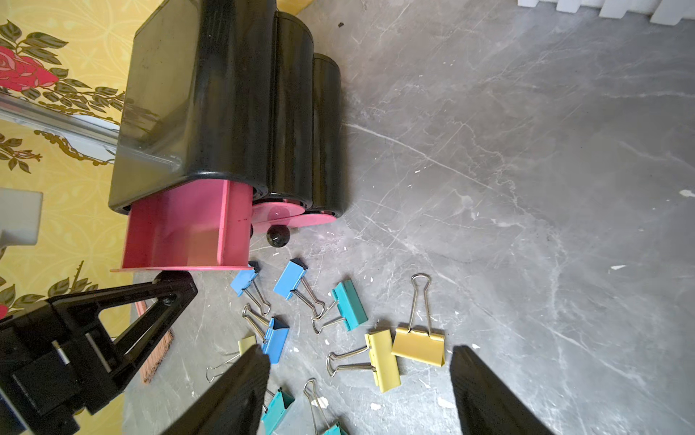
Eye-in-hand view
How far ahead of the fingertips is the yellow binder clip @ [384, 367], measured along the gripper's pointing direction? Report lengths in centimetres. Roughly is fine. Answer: approx. 10 cm
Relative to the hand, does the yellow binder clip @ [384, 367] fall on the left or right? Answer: right
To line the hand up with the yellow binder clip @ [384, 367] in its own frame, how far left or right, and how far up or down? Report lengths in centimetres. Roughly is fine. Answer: 3 cm right / 16 cm down
